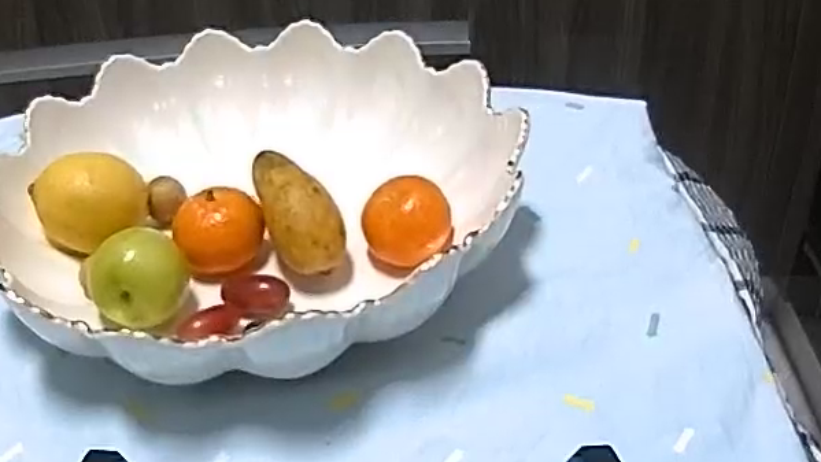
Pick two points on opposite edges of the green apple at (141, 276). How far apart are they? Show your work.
Actual size ≈ 4.7 cm
Opposite edges: (94, 301), (183, 256)
Apparent size = √((183 − 94)² + (301 − 256)²) = 100 px
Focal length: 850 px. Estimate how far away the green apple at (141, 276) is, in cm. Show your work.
Depth = focal length × actual size ÷ apparent size = 850 × 4.7 ÷ 100 = 40.0 cm
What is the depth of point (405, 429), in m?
0.343
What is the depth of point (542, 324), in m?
0.383
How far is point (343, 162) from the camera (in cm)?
50.2
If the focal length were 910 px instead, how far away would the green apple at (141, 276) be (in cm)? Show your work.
Depth = focal length × actual size ÷ apparent size = 910 × 4.7 ÷ 100 = 42.8 cm
